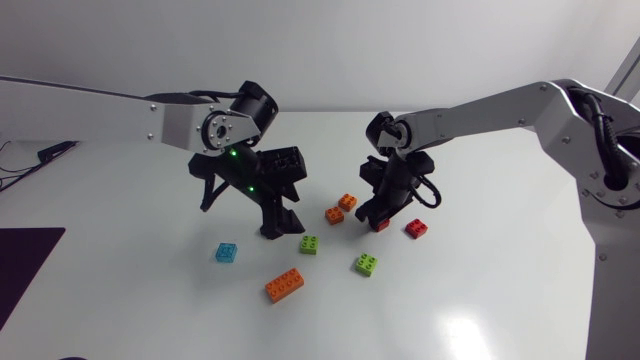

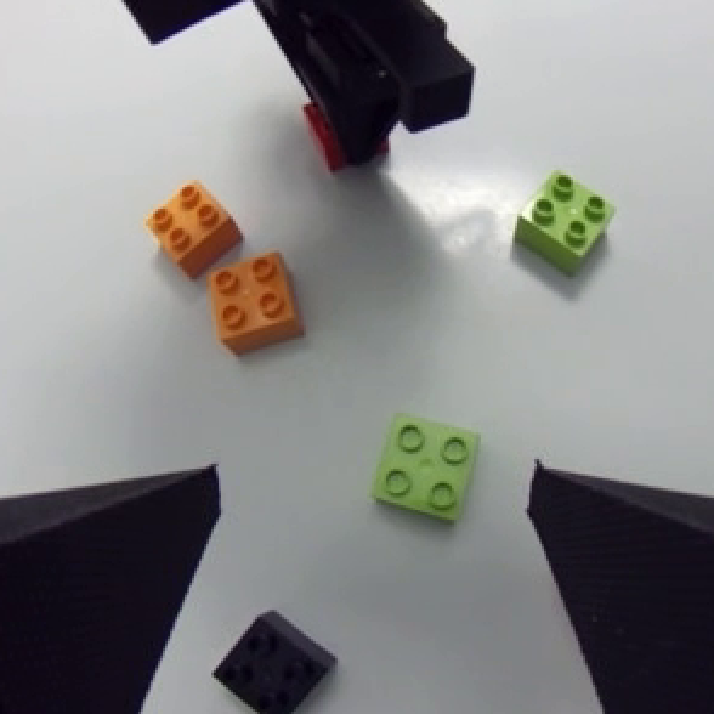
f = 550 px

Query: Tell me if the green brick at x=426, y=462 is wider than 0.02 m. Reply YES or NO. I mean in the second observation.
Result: YES
